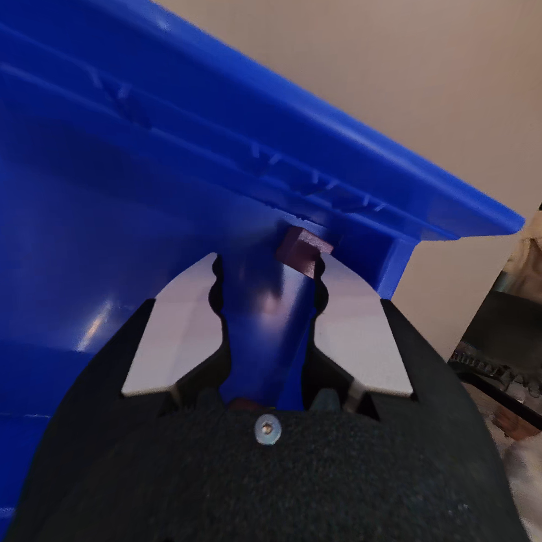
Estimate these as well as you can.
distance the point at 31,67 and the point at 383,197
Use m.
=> 0.123 m.
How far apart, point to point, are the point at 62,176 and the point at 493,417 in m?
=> 2.335 m.
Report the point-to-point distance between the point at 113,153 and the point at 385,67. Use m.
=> 0.182 m.
